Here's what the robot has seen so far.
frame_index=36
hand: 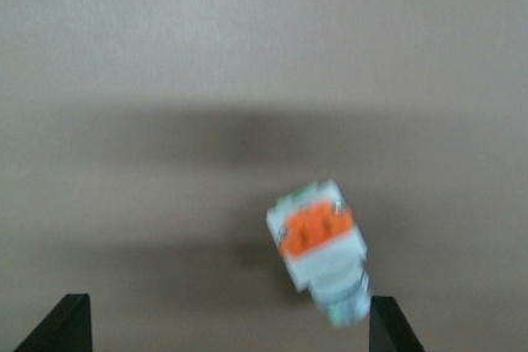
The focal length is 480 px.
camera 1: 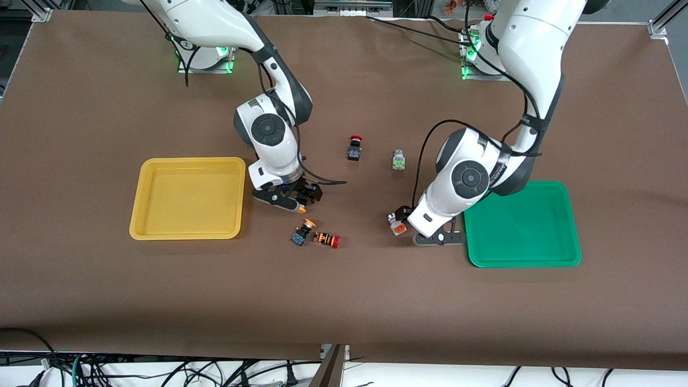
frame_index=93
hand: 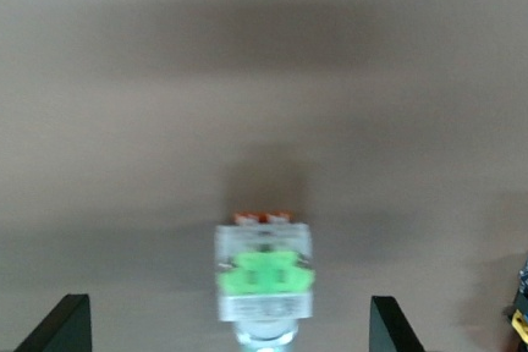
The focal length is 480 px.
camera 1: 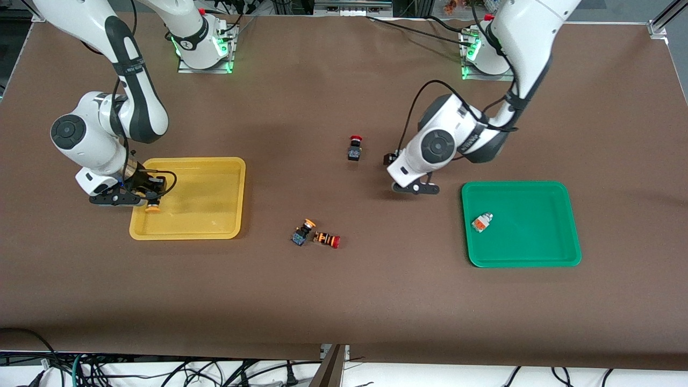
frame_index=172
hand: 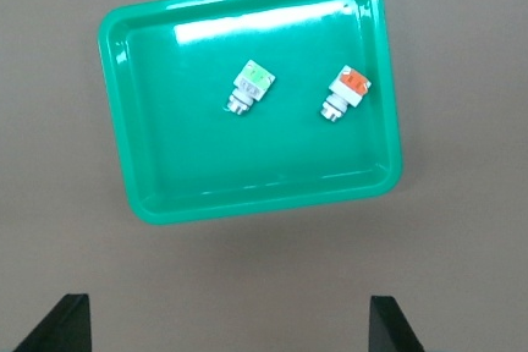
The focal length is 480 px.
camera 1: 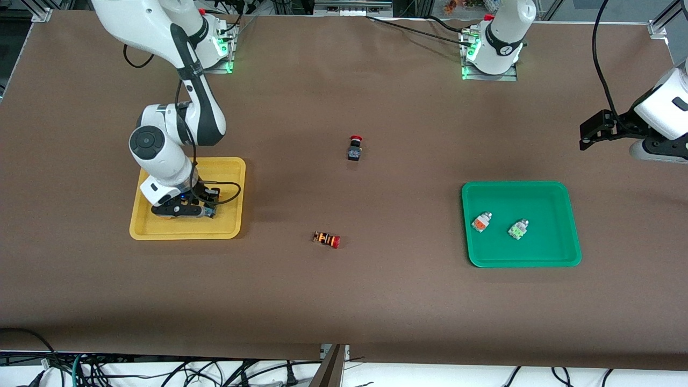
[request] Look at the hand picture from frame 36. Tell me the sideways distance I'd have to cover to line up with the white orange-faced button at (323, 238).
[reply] The sideways correction needed to align the end effector with the white orange-faced button at (323, 238) is 1.6 inches right.
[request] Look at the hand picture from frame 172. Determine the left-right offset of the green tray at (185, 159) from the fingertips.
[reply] For the fingers to line up with the green tray at (185, 159), the hand should shift 3.5 inches left.
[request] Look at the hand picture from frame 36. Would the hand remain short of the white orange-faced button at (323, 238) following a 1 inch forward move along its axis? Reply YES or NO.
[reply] YES
